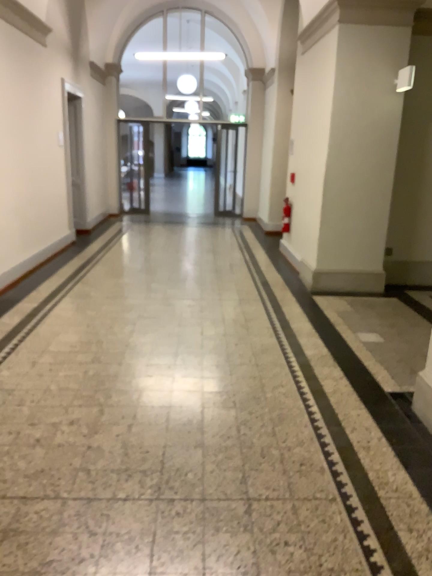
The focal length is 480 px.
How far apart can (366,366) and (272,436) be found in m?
1.20

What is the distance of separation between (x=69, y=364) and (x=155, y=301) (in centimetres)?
158

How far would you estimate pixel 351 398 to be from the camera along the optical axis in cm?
311

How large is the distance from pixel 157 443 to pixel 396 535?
1.22 m

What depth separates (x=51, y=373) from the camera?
10.9 feet

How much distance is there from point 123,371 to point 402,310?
303 centimetres

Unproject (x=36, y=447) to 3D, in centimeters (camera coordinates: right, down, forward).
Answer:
(-93, 86, 251)

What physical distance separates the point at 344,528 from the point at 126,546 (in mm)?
900

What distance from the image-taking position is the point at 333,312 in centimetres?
479

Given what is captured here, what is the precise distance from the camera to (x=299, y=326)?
14.3 feet

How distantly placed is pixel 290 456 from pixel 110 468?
0.91 m

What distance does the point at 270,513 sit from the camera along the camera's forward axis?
2.10 m

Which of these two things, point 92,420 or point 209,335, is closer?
point 92,420

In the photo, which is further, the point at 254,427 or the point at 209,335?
the point at 209,335

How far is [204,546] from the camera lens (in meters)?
1.92

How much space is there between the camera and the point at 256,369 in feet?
11.5

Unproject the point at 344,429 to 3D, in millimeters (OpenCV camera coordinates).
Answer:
(734, 841, 2742)

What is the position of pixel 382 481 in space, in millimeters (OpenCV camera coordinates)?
(803, 959, 2316)

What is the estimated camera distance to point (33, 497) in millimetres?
2156

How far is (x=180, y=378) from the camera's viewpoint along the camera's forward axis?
10.9ft
